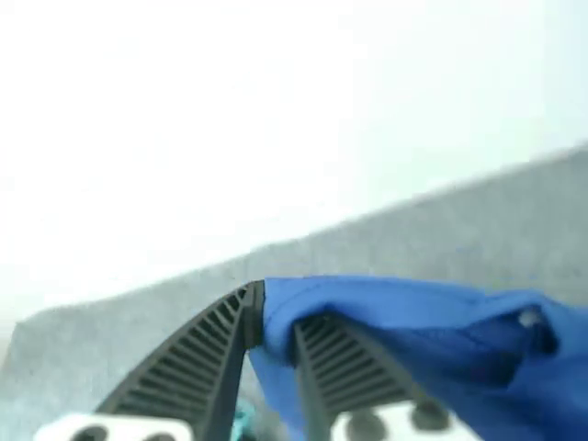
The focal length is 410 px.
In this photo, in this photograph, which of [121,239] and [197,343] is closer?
[197,343]

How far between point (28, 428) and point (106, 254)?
0.696ft

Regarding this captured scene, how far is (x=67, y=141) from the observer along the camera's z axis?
0.42m

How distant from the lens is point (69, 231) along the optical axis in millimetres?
503

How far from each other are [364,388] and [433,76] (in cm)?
39.8

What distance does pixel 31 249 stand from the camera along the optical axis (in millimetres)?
516

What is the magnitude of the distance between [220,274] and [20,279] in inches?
10.59

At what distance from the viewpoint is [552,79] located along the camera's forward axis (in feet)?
1.43

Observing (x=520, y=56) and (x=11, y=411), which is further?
(x=11, y=411)

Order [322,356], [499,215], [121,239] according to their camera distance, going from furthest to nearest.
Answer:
1. [121,239]
2. [499,215]
3. [322,356]

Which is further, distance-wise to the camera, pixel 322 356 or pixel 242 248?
pixel 242 248

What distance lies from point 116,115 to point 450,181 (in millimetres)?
380

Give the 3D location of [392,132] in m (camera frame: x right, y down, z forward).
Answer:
(0.111, -0.098, 0.458)

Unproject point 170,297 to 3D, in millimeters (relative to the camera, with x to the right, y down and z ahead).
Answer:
(-155, 96, 530)

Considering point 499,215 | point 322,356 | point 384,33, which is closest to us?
point 322,356

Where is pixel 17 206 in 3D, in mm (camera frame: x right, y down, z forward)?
(-309, -17, 468)

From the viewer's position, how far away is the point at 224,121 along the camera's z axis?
0.42 meters

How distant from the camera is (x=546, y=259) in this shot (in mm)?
402

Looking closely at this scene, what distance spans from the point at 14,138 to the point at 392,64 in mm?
380

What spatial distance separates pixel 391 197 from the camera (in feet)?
1.69

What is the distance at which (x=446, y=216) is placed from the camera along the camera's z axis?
471 millimetres

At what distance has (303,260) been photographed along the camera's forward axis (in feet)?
1.63

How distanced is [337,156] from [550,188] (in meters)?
0.23
